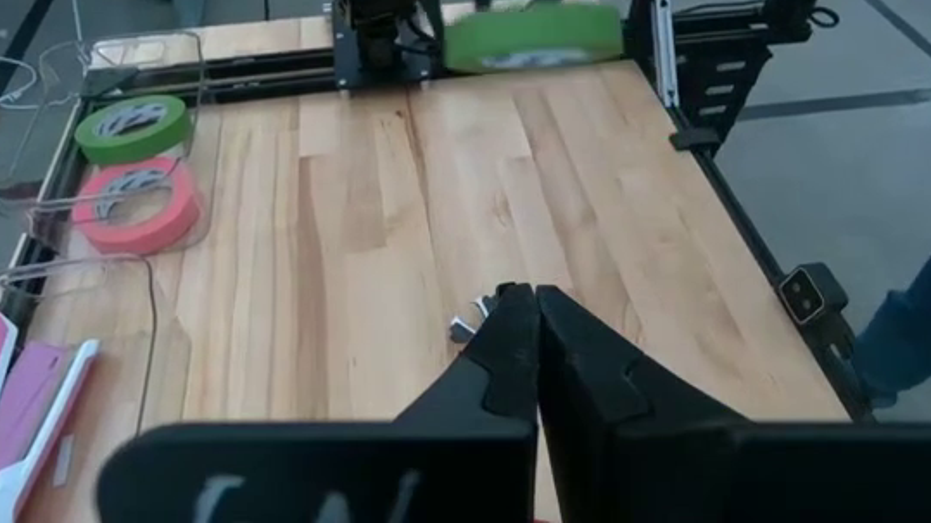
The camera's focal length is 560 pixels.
(1) Estimate the pink roll at x=145, y=237's real width, not how big it looks in the image. Give it in cm. Format: JSON
Solution: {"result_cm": 12.4}
(2) Measure the straight-line distance from the pink roll at x=145, y=237 to the green tape roll at x=142, y=125. Give it in cm. Format: JSON
Solution: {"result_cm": 17.2}
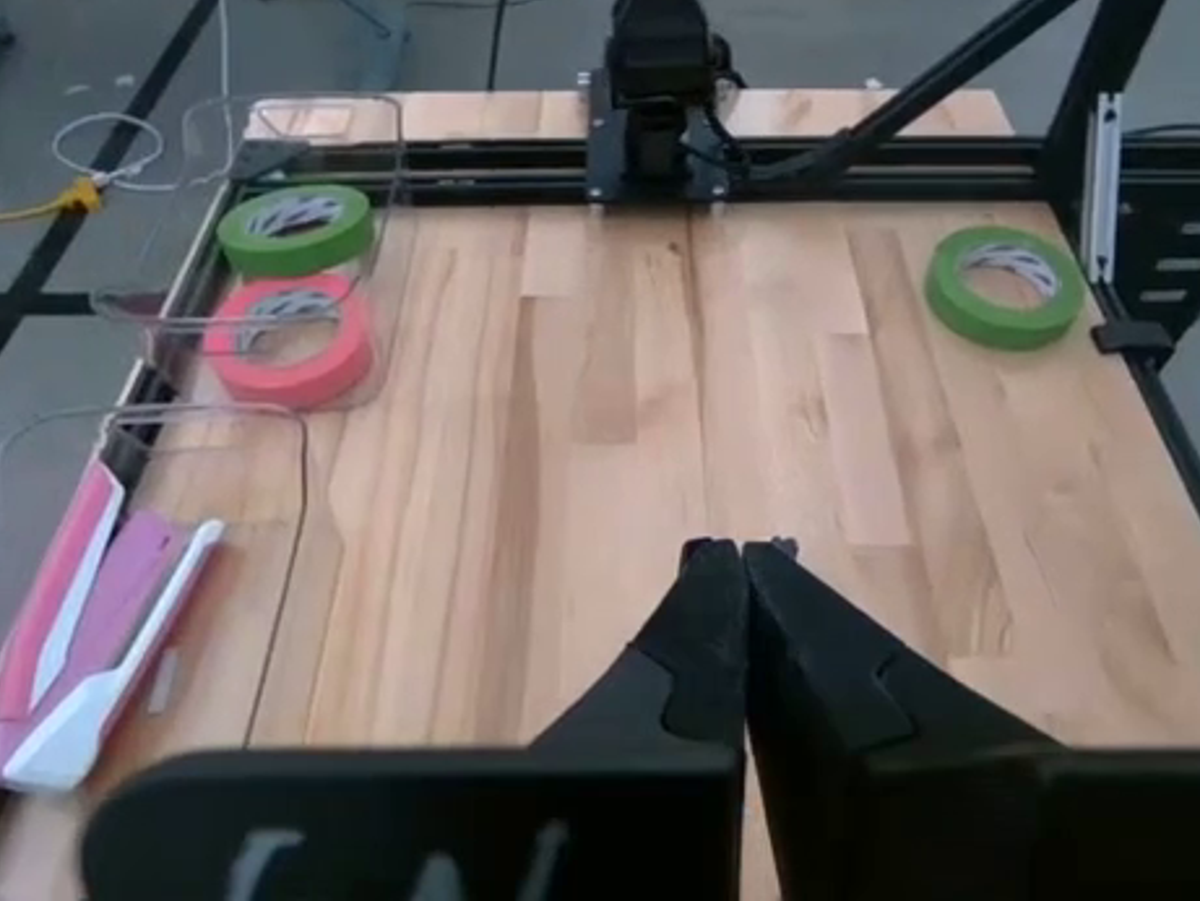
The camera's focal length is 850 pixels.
(3) Estimate the red-pink roll at x=300, y=384's real width, not how big it looks in the image. Give it in cm. Format: JSON
Solution: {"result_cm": 12.2}
(4) Measure the straight-line distance from the red-pink roll at x=300, y=384 to the green tape roll at x=1011, y=329. Give it in cm. Format: JSON
Solution: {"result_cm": 53.1}
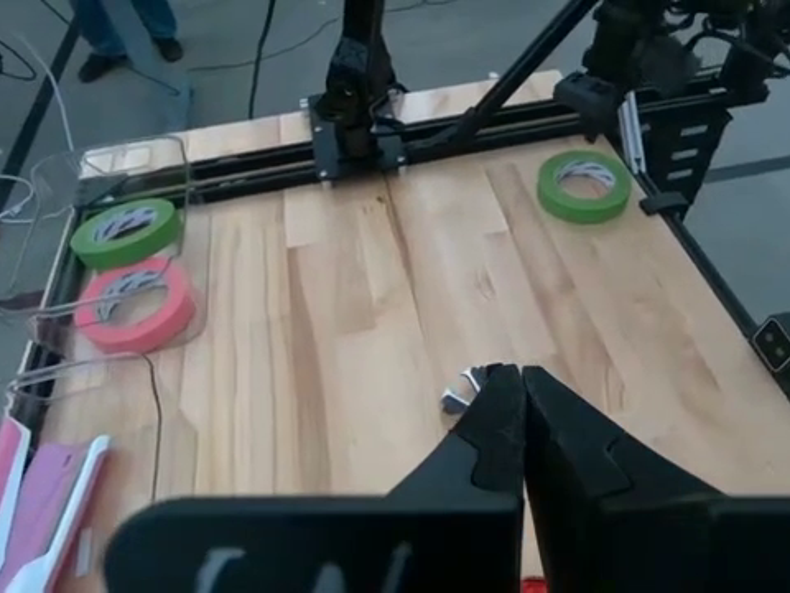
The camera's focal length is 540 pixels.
(5) Estimate the red-pink tape roll at x=135, y=338's real width, not how big it looks in the image. Give it in cm. Format: JSON
Solution: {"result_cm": 12.3}
(6) Measure the straight-line distance from the pink staple remover at x=30, y=504 to the green tape roll at x=135, y=228. Give it in cm. Format: JSON
Solution: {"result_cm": 35.7}
